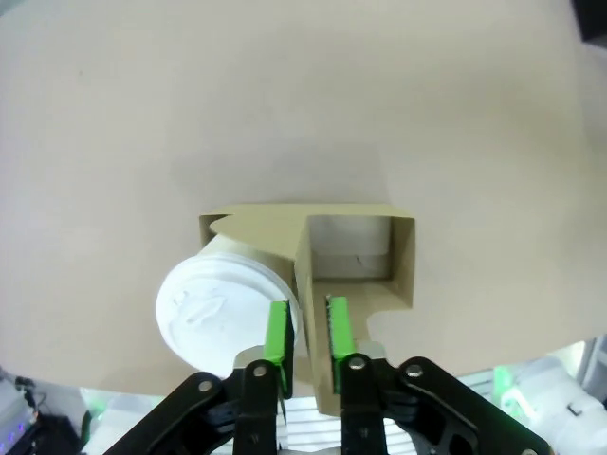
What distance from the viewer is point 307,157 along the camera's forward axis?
35.7 cm

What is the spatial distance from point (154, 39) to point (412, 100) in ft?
1.003

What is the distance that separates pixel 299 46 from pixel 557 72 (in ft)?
1.114

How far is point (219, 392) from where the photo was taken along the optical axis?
0.096 metres

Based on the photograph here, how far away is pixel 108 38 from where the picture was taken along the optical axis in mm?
332

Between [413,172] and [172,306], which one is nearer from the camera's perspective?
[172,306]

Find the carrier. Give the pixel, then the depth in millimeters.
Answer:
(403, 257), 352 millimeters

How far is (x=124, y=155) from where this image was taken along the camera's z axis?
359 mm

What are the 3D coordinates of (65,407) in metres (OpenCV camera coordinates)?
(-1.421, 1.045, 1.514)

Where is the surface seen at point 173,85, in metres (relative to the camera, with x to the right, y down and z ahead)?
(-0.147, -0.165, 0.344)

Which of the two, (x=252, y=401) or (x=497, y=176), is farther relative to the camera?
(x=497, y=176)

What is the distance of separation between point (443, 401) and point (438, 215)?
1.019 ft

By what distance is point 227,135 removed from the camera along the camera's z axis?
35.4 cm

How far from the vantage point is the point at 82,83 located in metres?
0.342

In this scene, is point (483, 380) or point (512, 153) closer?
point (512, 153)

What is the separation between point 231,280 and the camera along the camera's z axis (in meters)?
0.188

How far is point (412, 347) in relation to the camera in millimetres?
394

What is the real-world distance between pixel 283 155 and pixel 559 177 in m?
0.352
